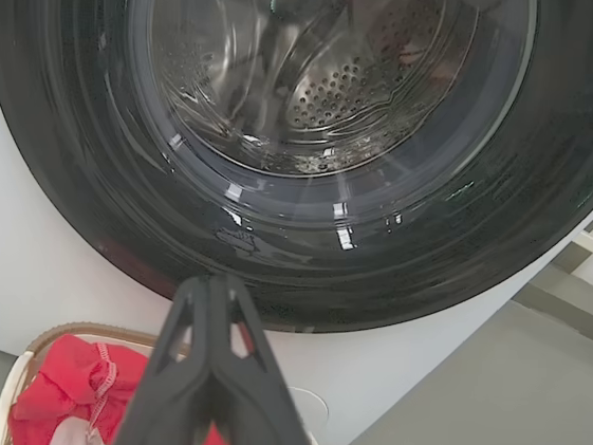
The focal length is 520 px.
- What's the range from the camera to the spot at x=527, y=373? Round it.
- 45 inches
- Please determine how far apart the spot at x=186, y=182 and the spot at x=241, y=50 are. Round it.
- 4 inches
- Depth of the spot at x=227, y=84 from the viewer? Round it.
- 16 inches
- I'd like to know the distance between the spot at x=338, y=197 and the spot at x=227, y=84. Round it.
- 5 inches
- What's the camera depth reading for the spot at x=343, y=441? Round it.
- 25 inches
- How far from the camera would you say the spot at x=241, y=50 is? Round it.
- 15 inches
